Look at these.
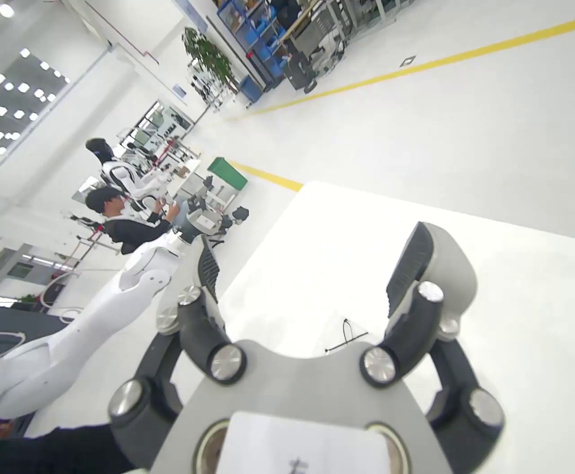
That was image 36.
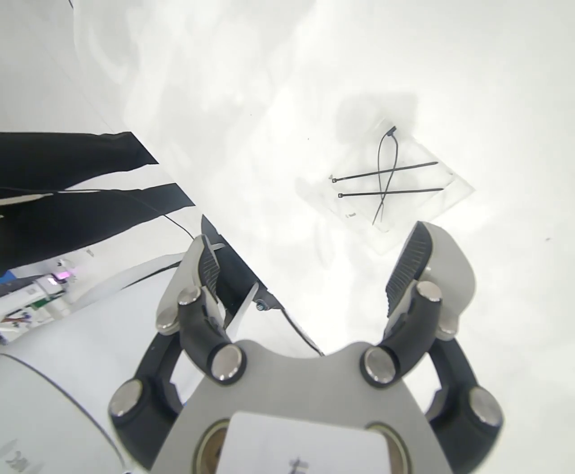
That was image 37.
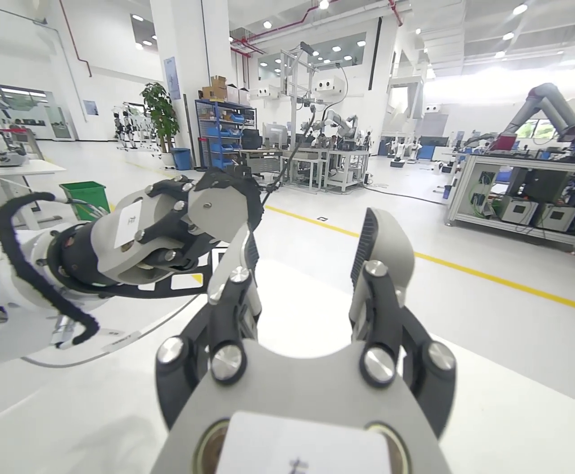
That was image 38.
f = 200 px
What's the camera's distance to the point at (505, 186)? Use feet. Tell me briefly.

It's about 8.8 feet away.

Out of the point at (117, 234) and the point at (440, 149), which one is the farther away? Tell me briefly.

the point at (440, 149)

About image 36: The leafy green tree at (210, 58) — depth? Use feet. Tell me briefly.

That's 14.2 feet.

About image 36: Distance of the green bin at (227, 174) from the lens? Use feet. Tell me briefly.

8.8 feet.

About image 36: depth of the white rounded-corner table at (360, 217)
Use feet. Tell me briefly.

I'd estimate 1.8 feet.

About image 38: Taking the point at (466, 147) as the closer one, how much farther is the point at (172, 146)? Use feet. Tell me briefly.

About 2.3 feet further away.

